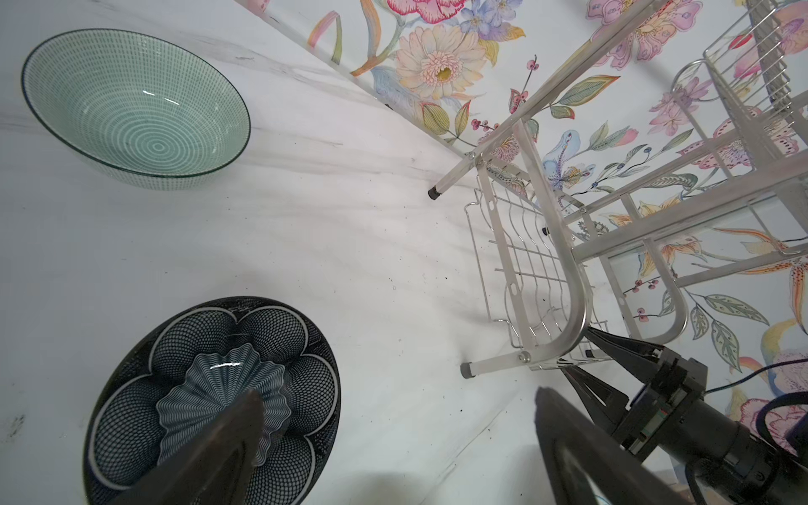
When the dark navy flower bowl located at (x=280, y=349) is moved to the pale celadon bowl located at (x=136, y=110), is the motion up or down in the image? up
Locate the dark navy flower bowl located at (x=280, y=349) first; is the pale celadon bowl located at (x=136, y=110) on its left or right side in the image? left
